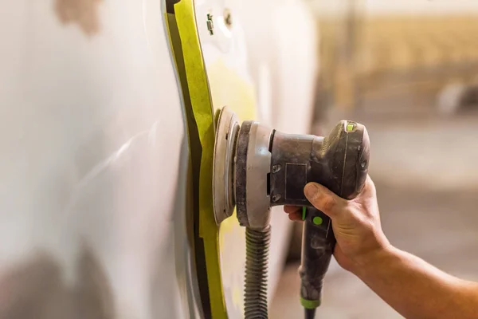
The sander handle at <343, 185> — how wide is it in reality? 61 mm.
I want to know how far the sanding disc at <225, 164> is from the camera. 910 mm.
Please, the length of the sanding disc at <225, 164>? 150 mm.
Estimate the physical length of the sander handle at <343, 185> from the picture. 246 mm.
